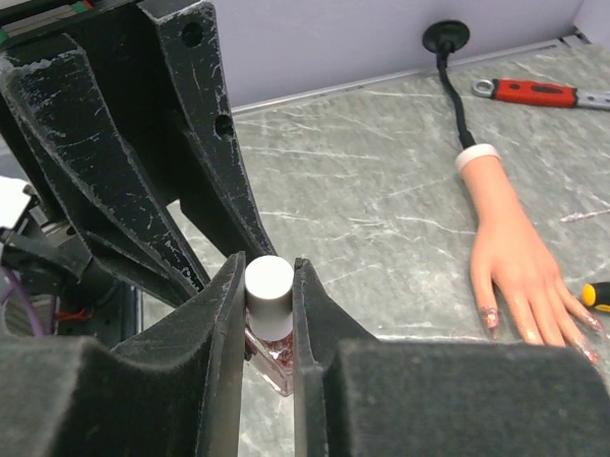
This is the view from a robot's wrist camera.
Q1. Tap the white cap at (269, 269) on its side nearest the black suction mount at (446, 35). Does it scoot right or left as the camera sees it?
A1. left

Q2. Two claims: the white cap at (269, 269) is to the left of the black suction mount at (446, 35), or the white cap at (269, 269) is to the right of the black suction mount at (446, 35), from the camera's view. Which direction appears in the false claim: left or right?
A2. right

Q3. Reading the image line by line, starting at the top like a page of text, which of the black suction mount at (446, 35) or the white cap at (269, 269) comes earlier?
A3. the black suction mount

